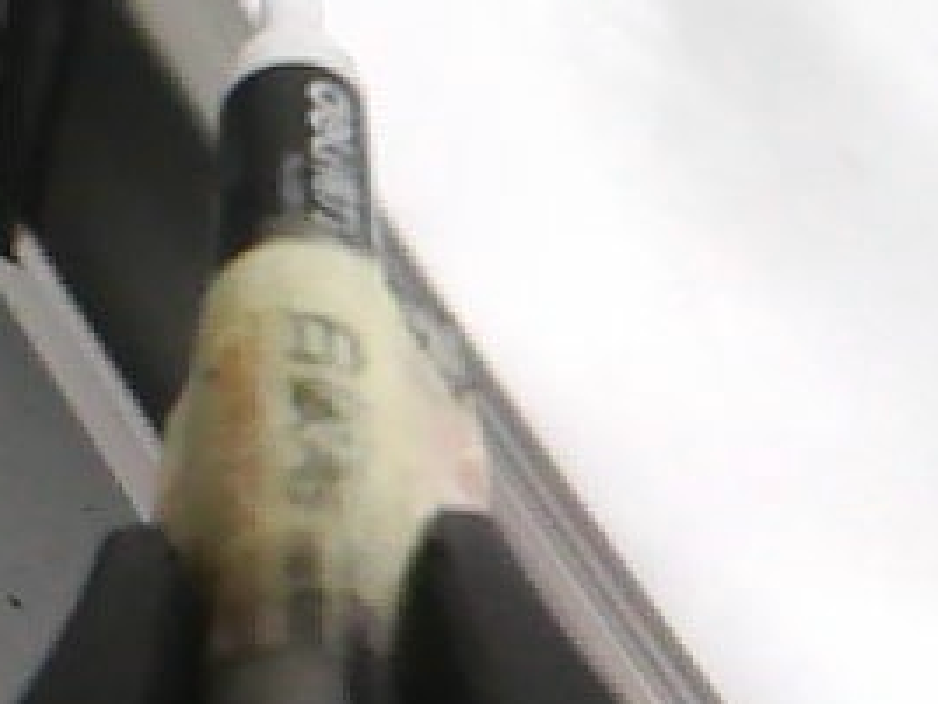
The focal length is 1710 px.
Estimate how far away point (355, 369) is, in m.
0.12
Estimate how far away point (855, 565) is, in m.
0.26
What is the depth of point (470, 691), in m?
0.09
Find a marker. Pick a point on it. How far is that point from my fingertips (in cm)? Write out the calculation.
Where the fingertips would meet: pixel (300, 652), depth ≈ 11.7 cm
Marker: pixel (295, 467), depth ≈ 11.3 cm
Forward = object depth - fingertip depth = 11.3 - 11.7 = -0.4 cm
Right of the fingertips ≈ 0.0 cm
Down from the fingertips ≈ -1.3 cm
Straight-line distance = √(forward² + right² + down²) = √((-0.4)² + 0.0² + (-1.3)²) = 1.4 cm
